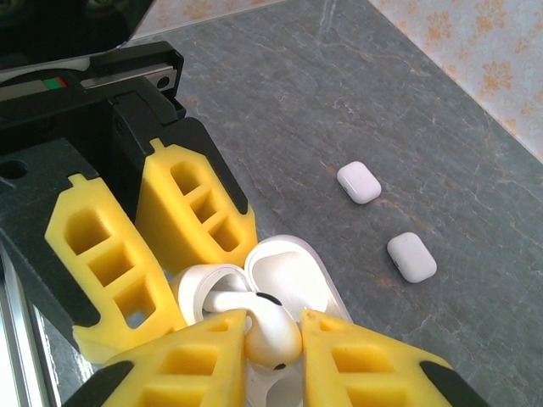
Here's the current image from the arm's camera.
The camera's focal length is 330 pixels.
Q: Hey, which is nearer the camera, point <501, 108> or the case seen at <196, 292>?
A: The case seen at <196, 292> is in front.
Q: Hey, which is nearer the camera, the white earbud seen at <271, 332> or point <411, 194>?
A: The white earbud seen at <271, 332> is in front.
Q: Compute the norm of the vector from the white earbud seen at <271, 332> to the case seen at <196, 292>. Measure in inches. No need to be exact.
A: Straight line: 1 in.
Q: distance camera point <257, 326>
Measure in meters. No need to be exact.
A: 0.09 m from the camera.
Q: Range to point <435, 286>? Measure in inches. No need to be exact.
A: Estimated at 16 in.
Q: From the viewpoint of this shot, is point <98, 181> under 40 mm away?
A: no
